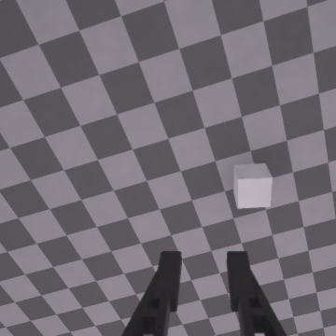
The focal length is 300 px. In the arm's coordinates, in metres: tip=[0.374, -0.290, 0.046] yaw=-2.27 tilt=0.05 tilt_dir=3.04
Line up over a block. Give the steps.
Block: pixel (252, 186)
Where the gripper would land: (201, 169)
Gap right in the image ~ 0.030 m
Gap up in the image ~ -0.001 m
Image right, in the arm's axes = (cos(yaw), sin(yaw)) = (cos(-2.27), sin(-2.27)) = (-0.644, -0.765)
Image up, in the arm's axes = (-sin(yaw), cos(yaw)) = (0.765, -0.644)
Move = gap right * image right + gap up * image up = 0.030 * (-0.644, -0.765) + (-0.001) * (0.765, -0.644) = (-0.020, -0.022) m
New position = tip + move = (0.374, -0.290) + (-0.020, -0.022) = (0.354, -0.312) m
Length of the move = sqrt((-0.020)**2 + (-0.022)**2) = 0.030 m
Already lined up (within 0.02 m)? 0.030 >= 0.02, so no
